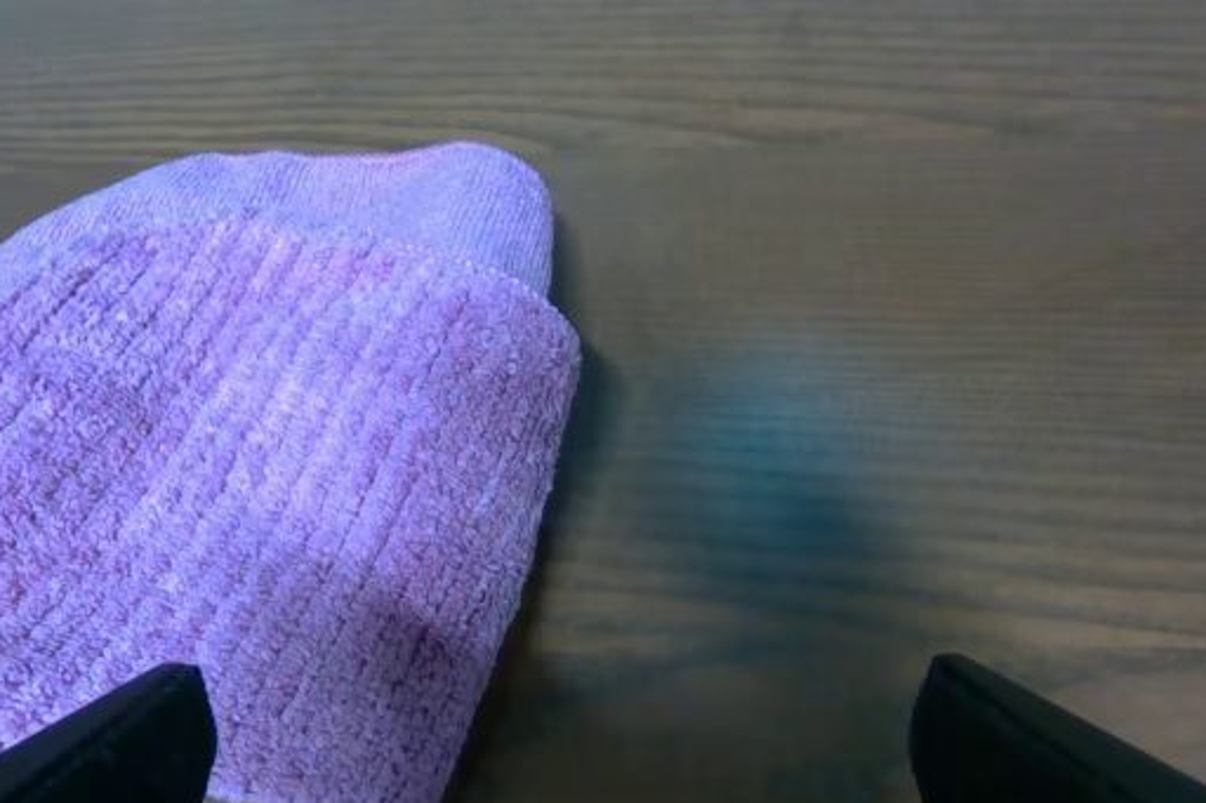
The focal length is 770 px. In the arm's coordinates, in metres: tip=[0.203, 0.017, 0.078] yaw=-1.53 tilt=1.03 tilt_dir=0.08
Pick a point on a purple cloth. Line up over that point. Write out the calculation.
Purple cloth: pixel (199, 455)
Where the gripper would land: (572, 790)
Offset right in the image ≈ -0.076 m
Offset up in the image ≈ 0.058 m
Image right, in the arm's axes = (cos(yaw), sin(yaw)) = (cos(-1.53), sin(-1.53)) = (0.041, -0.999)
Image up, in the arm's axes = (-sin(yaw), cos(yaw)) = (0.999, 0.041)
Move = offset right × image right + offset up × image up = -0.076 × (0.041, -0.999) + 0.058 × (0.999, 0.041) = (0.055, 0.078) m
Target = tip + move = (0.203, 0.017) + (0.055, 0.078) = (0.258, 0.095) m
Length of the move = √(0.055² + 0.078²) = 0.095 m
Lined up before the move (within 0.02 m)? 0.095 ≥ 0.02, so no
